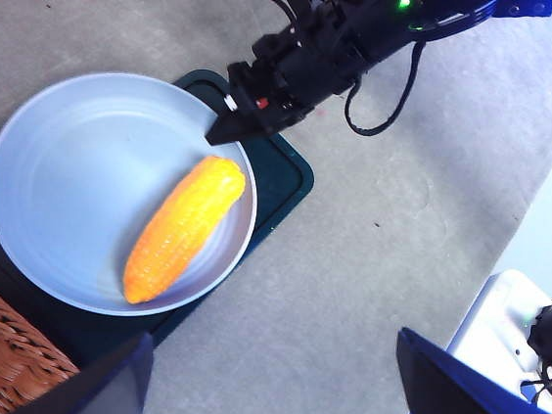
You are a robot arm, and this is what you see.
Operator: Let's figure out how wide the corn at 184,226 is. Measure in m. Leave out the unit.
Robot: 0.046
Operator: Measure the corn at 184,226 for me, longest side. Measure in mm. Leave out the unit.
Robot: 141
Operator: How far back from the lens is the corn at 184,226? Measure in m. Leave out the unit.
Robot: 0.340
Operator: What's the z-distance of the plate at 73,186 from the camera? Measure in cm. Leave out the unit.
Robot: 36.5
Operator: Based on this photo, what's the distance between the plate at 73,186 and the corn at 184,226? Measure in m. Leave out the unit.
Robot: 0.104
